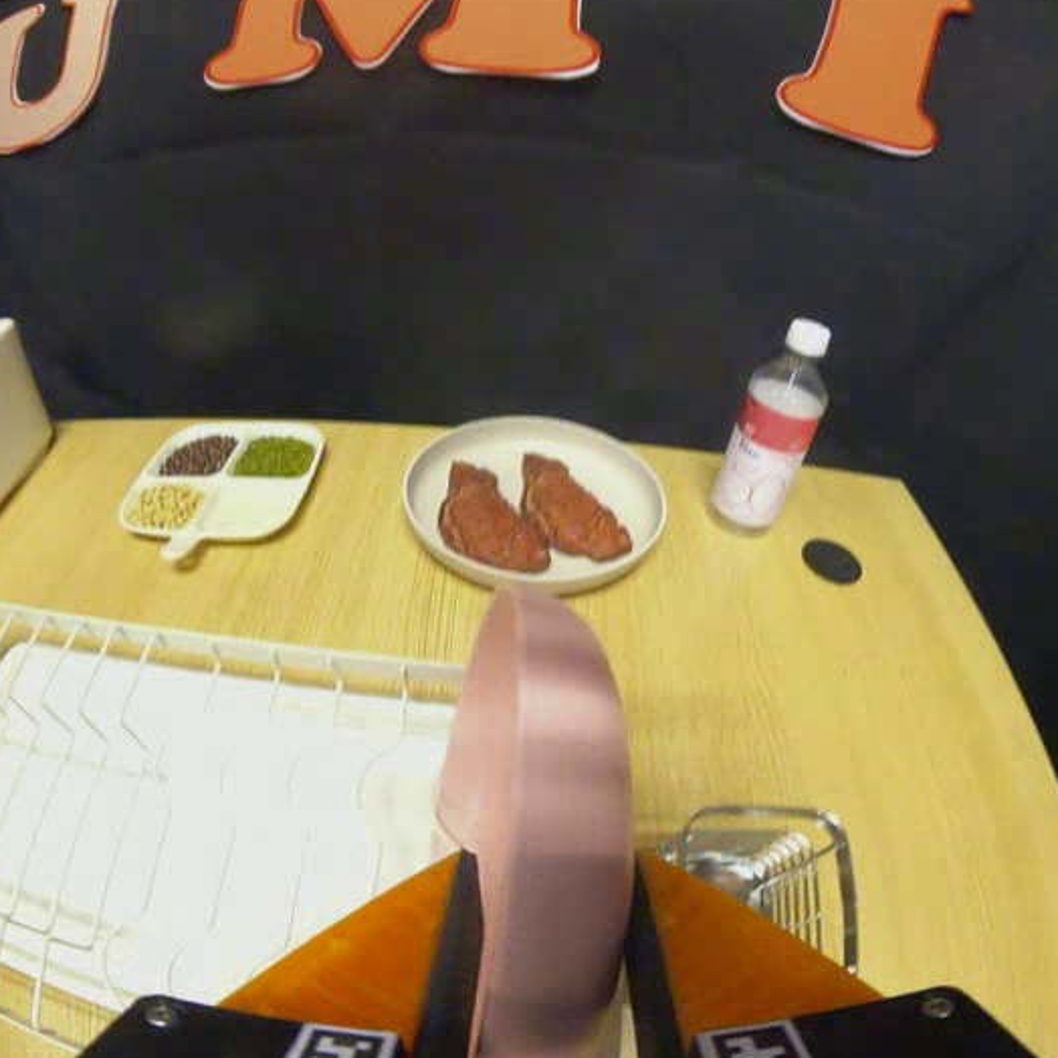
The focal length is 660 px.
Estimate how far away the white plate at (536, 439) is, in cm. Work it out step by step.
Physical span ≈ 18.7 cm
Edges: (405, 495), (665, 514)
Apparent span = √((665 − 405)² + (514 − 495)²) = 261 px
Distance = focal length × physical span ÷ apparent span = 660 × 18.7 ÷ 261 = 47.3 cm
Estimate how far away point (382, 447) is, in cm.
52.1
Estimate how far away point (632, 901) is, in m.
0.117
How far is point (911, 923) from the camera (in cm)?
27.6
